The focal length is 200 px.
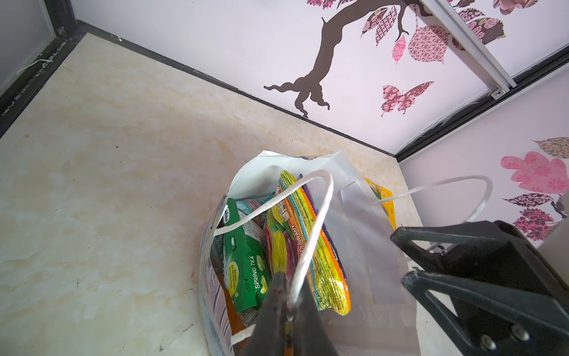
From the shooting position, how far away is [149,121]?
413 mm

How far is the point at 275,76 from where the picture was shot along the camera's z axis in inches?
24.00

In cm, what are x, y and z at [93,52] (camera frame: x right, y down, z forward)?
(-41.0, -23.0, 41.8)

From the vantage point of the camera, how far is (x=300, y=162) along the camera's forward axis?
0.775ft

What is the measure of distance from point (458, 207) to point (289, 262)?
0.846 meters

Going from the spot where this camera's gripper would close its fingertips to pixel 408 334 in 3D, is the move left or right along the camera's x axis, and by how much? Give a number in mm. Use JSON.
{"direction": "right", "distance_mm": 113}

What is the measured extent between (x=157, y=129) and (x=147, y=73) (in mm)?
150

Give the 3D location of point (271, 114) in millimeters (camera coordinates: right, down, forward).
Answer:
(-52, -160, 620)

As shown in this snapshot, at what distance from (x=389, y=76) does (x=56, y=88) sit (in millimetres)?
818

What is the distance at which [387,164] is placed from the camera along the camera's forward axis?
87.0 centimetres

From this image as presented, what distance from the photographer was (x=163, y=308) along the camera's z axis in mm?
294

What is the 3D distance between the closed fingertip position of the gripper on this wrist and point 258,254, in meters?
0.139

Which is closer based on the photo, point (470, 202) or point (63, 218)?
point (63, 218)

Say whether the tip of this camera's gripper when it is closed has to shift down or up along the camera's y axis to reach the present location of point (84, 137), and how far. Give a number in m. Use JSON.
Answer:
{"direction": "up", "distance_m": 0.103}

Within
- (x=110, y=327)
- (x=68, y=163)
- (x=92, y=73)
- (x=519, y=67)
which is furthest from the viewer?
(x=519, y=67)

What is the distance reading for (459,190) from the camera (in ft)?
2.470

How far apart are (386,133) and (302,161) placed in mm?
768

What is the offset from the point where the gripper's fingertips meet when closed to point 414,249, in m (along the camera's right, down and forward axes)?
(0.113, 0.015, 0.081)

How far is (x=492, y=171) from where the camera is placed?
689 mm

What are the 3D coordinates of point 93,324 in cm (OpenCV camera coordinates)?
(-24.9, 18.6, 25.4)

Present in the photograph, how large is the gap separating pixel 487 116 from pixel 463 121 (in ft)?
0.215

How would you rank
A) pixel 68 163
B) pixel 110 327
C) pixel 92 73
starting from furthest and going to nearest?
pixel 92 73 > pixel 68 163 > pixel 110 327

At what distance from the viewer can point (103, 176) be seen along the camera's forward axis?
13.01 inches

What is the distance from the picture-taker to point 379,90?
27.44 inches

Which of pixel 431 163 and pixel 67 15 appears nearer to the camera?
pixel 67 15

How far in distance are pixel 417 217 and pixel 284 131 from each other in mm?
625

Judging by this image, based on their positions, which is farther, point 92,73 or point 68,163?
point 92,73
